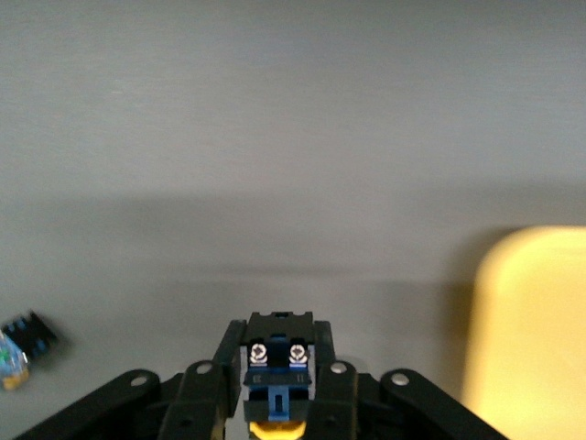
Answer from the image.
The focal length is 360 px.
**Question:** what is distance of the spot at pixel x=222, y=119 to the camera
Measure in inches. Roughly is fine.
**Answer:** It's roughly 9in from the lens.

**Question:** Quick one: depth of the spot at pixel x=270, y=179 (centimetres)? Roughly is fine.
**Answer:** Roughly 24cm.

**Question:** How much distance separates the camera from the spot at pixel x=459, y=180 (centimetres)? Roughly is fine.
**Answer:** Depth: 23cm.

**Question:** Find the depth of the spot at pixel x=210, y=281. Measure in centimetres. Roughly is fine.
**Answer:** 26cm or so.

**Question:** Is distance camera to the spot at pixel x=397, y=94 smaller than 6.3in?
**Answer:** Nope.

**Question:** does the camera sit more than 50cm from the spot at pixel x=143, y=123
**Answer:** Nope.

